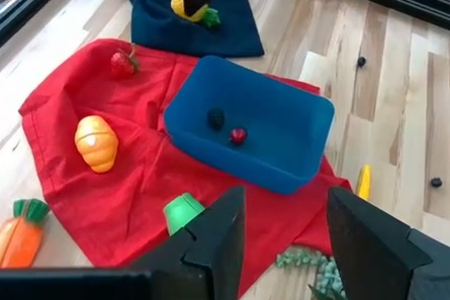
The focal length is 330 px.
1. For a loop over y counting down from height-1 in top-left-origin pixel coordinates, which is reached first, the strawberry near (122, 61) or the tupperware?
the tupperware
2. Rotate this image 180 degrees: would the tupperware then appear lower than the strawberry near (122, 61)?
no
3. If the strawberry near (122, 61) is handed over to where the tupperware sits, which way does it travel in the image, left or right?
right
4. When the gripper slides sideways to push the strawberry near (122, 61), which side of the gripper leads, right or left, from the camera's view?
left
